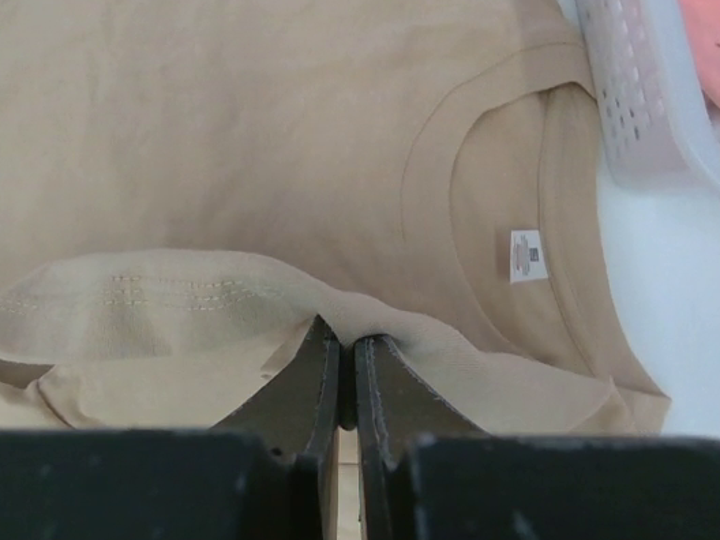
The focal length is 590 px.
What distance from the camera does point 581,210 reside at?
29.7cm

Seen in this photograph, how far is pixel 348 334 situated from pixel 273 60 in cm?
20.8

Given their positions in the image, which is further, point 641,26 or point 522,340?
point 522,340

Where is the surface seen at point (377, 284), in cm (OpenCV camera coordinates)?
(0.8, 0.7, 27.9)

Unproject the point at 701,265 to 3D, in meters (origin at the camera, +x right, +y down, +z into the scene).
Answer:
(0.174, -0.002, 0.300)

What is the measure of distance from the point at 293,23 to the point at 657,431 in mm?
267

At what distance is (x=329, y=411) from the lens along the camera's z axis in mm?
87

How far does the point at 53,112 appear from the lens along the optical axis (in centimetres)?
27.6

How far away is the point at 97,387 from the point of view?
23.2 centimetres

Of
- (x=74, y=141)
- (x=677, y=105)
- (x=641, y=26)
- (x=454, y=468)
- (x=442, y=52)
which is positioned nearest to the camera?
(x=454, y=468)

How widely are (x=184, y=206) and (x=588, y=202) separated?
0.199 metres

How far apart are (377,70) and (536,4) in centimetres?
9.6

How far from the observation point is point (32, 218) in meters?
0.267

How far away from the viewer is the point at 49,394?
23.8 cm

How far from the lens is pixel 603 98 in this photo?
0.290 m

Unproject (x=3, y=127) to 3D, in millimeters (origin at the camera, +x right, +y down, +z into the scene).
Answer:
(-167, -67, 272)

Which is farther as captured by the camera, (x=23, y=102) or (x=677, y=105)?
(x=23, y=102)

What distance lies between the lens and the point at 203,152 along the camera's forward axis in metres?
0.281

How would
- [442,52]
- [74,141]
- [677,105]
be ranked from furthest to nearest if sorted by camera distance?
[442,52] > [74,141] > [677,105]

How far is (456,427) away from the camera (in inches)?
3.13

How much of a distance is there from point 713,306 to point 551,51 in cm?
15.5

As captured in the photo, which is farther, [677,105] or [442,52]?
[442,52]
